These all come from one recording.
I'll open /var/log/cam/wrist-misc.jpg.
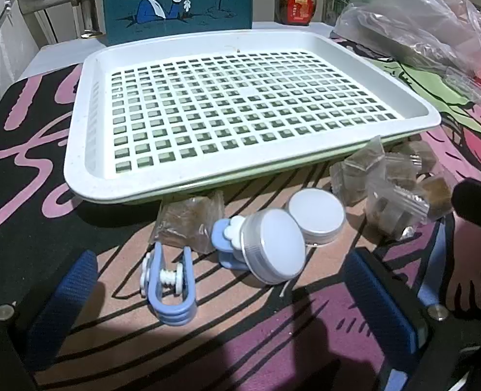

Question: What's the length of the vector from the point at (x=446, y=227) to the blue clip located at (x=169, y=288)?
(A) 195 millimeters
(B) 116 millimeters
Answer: (A)

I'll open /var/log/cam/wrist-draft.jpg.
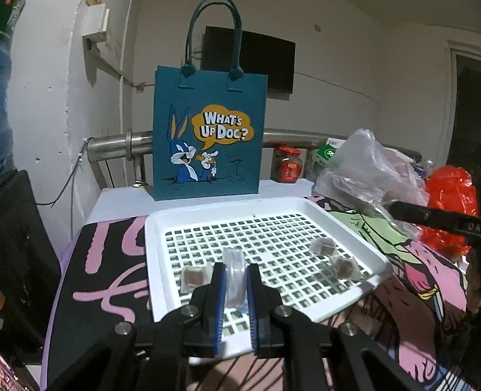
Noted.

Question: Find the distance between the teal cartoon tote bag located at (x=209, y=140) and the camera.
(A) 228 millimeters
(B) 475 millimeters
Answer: (B)

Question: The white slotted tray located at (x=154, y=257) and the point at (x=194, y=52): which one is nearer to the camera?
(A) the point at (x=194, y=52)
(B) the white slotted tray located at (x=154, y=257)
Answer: (B)

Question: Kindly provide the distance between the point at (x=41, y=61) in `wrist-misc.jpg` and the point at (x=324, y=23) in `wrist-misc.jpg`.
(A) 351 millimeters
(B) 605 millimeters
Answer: (B)

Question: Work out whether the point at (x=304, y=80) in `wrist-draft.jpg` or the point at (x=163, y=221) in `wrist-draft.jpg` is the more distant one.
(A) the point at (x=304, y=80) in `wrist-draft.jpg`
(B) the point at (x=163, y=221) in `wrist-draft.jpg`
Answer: (A)

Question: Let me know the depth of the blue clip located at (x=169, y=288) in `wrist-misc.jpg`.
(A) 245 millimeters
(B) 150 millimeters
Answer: (B)

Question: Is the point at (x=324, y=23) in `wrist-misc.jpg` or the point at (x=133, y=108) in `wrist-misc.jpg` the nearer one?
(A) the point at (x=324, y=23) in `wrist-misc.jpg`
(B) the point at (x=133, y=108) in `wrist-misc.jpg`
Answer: (B)

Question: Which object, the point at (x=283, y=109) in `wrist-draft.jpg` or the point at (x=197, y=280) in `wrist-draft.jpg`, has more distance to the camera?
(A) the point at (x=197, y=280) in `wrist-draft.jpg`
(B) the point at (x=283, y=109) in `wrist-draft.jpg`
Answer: (B)

